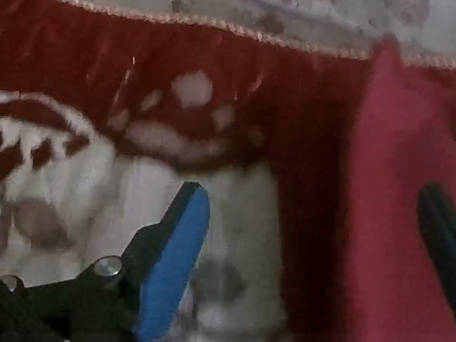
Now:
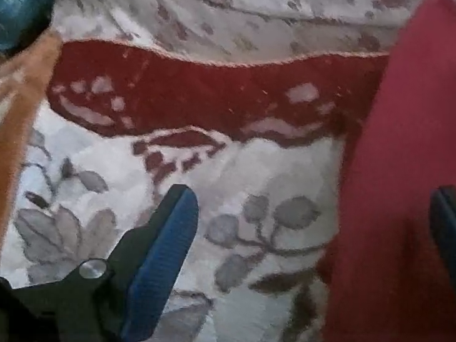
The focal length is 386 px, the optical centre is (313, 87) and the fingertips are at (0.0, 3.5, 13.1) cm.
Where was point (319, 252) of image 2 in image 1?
out of view
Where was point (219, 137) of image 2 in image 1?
[77, 121]
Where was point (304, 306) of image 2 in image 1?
out of view
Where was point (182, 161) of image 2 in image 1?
[31, 149]
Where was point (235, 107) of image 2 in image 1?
[95, 75]
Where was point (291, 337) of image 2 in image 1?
out of view
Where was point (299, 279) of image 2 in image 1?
out of view
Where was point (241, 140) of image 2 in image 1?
[109, 136]
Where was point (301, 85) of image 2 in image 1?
[190, 71]
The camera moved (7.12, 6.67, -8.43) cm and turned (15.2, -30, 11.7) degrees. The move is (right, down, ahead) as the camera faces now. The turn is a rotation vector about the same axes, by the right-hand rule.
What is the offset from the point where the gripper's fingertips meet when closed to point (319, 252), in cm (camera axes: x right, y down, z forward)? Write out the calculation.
In image 1: out of view, so can't triangulate
Depth ≈ 19.1 cm
Right of the camera ≈ 0.3 cm
Down from the camera ≈ 8.7 cm
Offset = (right, down, depth) − fingertips = (0.3, 8.7, 19.1) − (0.0, 3.5, 13.1) = (0.3, 5.2, 6.0) cm
Between the fingers? no
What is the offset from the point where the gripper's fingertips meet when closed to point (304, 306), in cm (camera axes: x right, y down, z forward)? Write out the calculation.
In image 1: out of view, so can't triangulate
Depth ≈ 16.6 cm
Right of the camera ≈ -0.5 cm
Down from the camera ≈ 10.7 cm
Offset = (right, down, depth) − fingertips = (-0.5, 10.7, 16.6) − (0.0, 3.5, 13.1) = (-0.5, 7.2, 3.5) cm
Between the fingers? no
